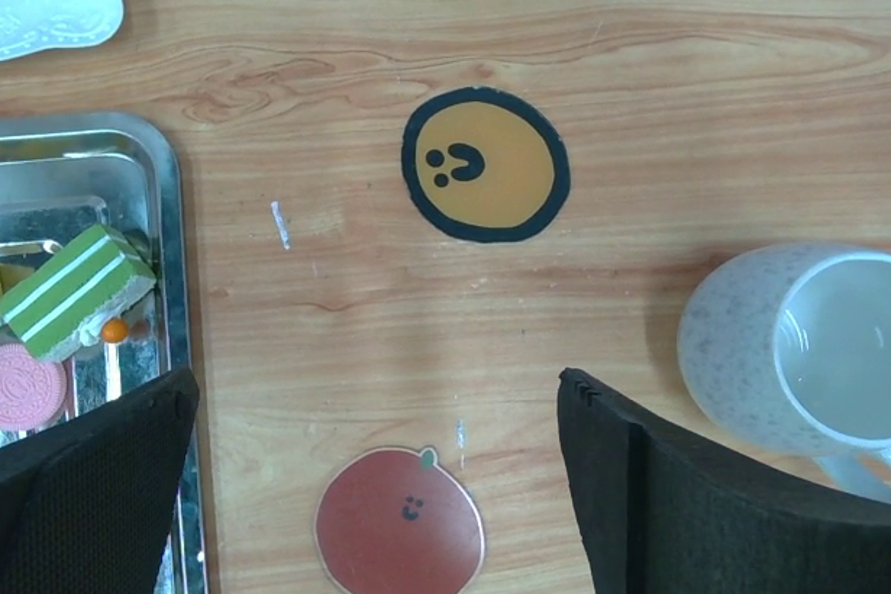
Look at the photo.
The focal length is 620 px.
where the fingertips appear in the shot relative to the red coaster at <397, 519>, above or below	Above
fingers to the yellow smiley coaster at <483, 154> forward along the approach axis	19.4 cm
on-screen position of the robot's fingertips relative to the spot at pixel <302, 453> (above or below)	Above
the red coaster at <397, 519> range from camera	31.8 cm
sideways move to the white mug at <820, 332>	Right: 21.4 cm
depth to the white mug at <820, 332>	30.8 cm
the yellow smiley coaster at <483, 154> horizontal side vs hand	Right
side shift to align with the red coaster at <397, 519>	Right: 0.3 cm
